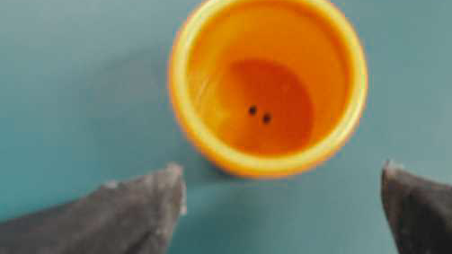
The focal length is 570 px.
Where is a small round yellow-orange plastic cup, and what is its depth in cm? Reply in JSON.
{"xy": [268, 70], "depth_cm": 21.2}
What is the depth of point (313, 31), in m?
0.18
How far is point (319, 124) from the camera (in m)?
0.20
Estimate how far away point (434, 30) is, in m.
0.23
